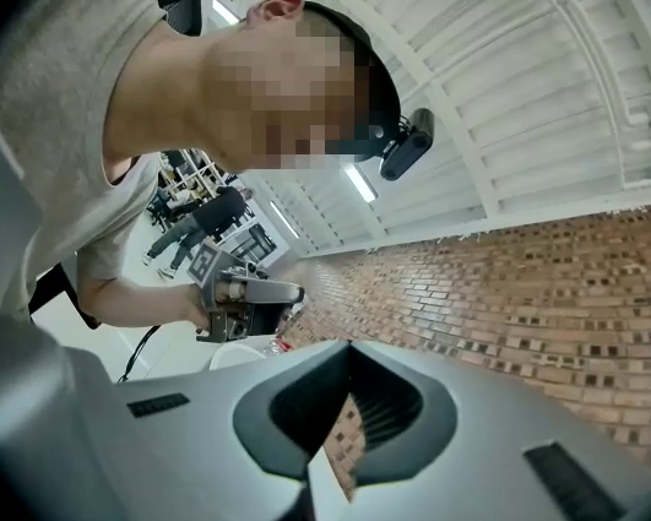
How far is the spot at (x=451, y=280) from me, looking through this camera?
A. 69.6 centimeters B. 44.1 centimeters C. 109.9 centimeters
C
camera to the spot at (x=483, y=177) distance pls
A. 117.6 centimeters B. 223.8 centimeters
A
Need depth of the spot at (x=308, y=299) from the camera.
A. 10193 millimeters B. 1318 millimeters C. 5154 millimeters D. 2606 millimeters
D
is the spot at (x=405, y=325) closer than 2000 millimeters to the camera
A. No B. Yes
B
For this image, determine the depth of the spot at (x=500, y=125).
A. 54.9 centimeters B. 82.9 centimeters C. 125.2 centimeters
B
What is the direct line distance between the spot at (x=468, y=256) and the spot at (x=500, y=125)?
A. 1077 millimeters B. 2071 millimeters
A
